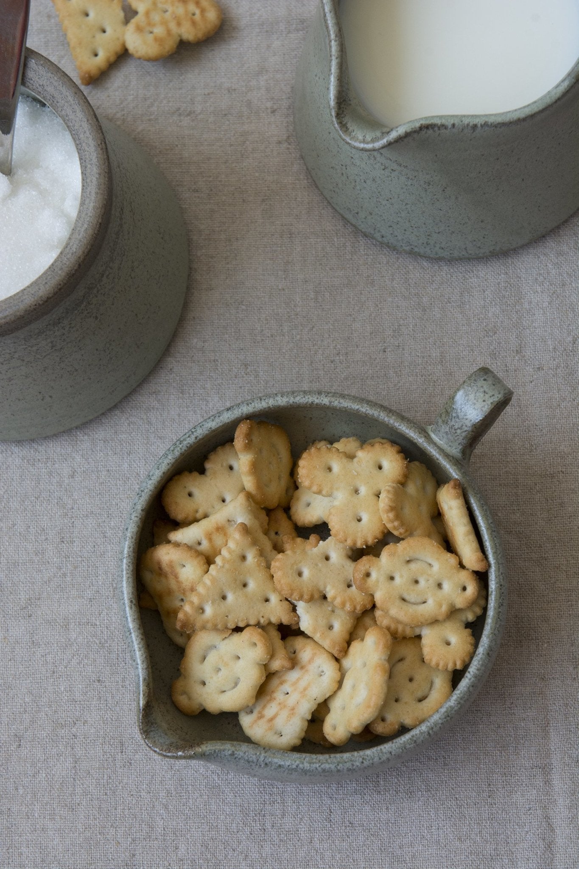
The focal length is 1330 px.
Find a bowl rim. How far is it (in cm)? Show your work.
Position in the image: (340, 758)
Endpoints: (281, 393), (347, 776)
Size in pixels = √((347 - 281)² + (776 - 393)²) = 389 px
True size ≈ 11.6 cm
Distance = focal length × true size / size in pixels = 1330 × 11.6 / 389 = 39.7 cm
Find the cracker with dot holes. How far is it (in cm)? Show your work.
Position in the image: (235, 591)
Endpoints: (180, 630), (267, 567)
Size in pixels = √((267 - 180)² + (630 - 567)²) = 107 px
True size ≈ 3.4 cm
Distance = focal length × true size / size in pixels = 1330 × 3.4 / 107 = 42.3 cm
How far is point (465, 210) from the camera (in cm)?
43.3
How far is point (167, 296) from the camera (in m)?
0.452
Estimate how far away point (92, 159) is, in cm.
39.2
